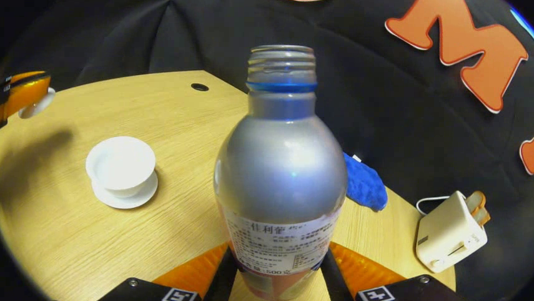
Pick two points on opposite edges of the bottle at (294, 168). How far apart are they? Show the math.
Real size ~ 5.8 cm
Opposite edges: (214, 187), (342, 157)
Apparent size = sqrt((342 - 214)**2 + (187 - 157)**2) = 131 px
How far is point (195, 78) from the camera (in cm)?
58.3
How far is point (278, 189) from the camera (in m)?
0.071
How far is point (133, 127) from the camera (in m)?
0.311
